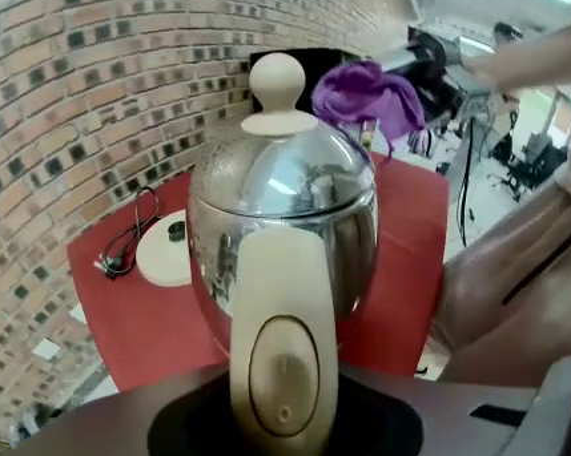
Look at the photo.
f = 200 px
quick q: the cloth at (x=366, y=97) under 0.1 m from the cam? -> No.
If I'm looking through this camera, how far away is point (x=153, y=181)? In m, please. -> Looking through the camera, point (x=153, y=181) is about 0.642 m away.
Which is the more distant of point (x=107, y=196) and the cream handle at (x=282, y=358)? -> Of point (x=107, y=196) and the cream handle at (x=282, y=358), the one farther from the camera is point (x=107, y=196).
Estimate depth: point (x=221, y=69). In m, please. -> Relative to the camera, point (x=221, y=69) sits at a depth of 0.659 m.
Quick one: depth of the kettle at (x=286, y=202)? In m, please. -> The z-distance from the camera to the kettle at (x=286, y=202) is 0.096 m.
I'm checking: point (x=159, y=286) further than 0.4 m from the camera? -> No.
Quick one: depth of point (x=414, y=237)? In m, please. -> The camera sees point (x=414, y=237) at a depth of 0.316 m.
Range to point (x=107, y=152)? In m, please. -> From the lens, point (x=107, y=152) is about 0.470 m away.
